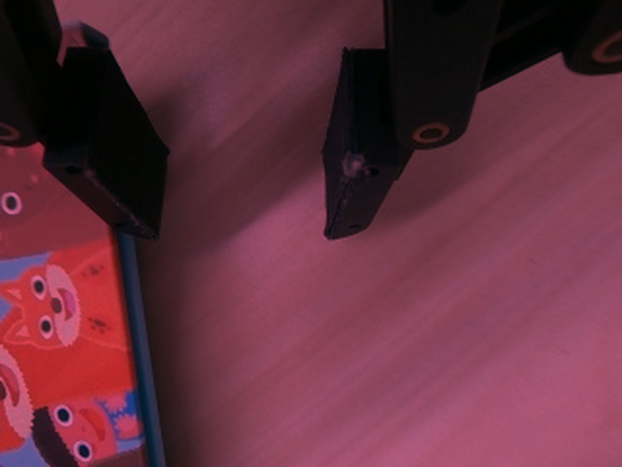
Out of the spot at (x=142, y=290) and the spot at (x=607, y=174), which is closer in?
spot at (x=607, y=174)
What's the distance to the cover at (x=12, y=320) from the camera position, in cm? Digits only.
10.5
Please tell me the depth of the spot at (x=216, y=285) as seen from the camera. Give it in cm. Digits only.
12.7
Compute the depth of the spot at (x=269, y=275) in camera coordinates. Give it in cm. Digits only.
12.5
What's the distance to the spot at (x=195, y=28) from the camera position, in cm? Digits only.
12.4
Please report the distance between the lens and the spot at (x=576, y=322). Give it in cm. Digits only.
11.3
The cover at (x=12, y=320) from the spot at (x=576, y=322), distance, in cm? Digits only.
14.7
